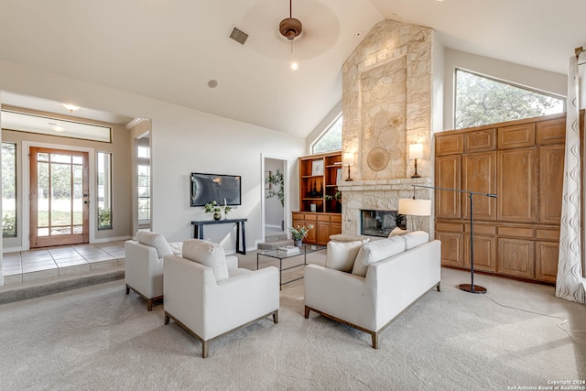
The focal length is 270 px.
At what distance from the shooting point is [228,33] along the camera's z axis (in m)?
4.23

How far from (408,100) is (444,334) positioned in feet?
12.9

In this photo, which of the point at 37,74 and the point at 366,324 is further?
the point at 37,74

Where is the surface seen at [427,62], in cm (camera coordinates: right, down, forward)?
(233, -231, 466)

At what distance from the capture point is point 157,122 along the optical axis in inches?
191

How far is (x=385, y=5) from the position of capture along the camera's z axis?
180 inches

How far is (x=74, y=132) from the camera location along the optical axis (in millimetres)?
5906

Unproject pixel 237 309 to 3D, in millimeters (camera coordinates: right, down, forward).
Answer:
(-482, 987, 2330)

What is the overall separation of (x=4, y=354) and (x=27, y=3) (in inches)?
144

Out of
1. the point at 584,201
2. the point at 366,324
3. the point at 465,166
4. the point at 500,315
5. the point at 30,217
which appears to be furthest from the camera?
the point at 30,217

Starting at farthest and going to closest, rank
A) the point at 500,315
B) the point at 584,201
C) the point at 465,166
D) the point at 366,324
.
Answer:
the point at 465,166
the point at 584,201
the point at 500,315
the point at 366,324

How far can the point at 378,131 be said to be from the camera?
17.7ft

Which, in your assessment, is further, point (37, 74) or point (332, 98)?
point (332, 98)

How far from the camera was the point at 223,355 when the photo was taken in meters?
2.16

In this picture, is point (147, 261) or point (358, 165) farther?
point (358, 165)

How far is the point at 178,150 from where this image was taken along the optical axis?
16.7ft

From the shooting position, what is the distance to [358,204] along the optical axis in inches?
221

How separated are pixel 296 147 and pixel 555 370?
6.33 meters

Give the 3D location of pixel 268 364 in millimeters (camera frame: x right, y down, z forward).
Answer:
(-185, 1295, 2049)

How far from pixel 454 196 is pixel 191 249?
4.30m

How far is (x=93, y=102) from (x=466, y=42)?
606 centimetres

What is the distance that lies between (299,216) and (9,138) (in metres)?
6.19

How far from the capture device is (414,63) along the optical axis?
481 cm
